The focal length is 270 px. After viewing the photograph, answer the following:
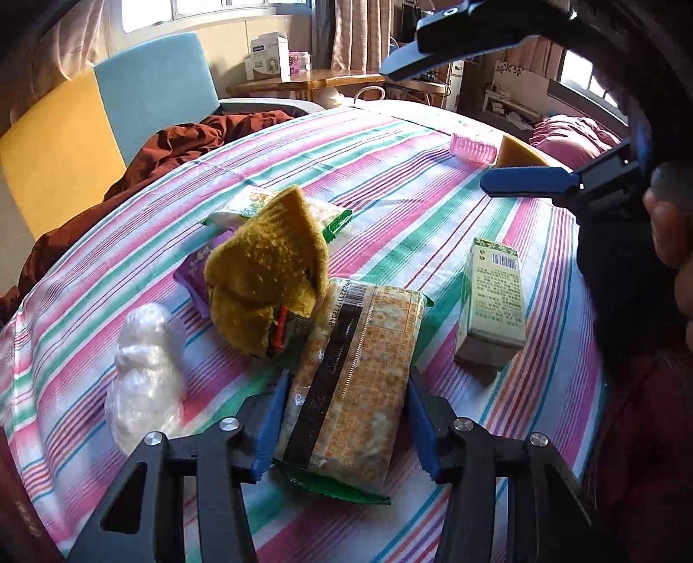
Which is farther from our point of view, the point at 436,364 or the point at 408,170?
the point at 408,170

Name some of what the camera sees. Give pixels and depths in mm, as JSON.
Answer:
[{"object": "yellow sponge", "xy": [517, 158], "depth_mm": 244}, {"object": "pale green carton", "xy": [493, 299], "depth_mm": 115}, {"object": "striped tablecloth", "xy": [389, 182], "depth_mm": 242}, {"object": "purple sachet", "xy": [195, 268], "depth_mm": 136}, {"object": "pink ribbed roller", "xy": [472, 149], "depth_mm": 281}, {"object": "cracker packet", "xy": [354, 389], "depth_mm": 103}]

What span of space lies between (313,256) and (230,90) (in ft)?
4.055

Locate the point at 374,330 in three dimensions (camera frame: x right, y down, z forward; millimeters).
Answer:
(13, 12, 116)

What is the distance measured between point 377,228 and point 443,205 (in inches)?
2.96

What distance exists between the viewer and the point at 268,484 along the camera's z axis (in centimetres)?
9.3

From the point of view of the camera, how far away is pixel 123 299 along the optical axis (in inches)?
6.08

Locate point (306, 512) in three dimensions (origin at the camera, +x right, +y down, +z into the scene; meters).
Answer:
(-0.016, 0.089, 0.086)

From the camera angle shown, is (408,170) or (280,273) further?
(408,170)

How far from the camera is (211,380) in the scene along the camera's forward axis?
122 mm

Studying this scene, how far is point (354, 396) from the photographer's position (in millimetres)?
101

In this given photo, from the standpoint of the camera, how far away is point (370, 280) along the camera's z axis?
16.5cm

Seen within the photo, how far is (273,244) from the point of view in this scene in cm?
10.4

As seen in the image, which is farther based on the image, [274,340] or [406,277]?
[406,277]

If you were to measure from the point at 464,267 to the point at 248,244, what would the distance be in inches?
5.15

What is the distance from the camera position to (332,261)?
0.175m

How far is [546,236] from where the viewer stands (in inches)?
7.82

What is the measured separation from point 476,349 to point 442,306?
0.140 ft
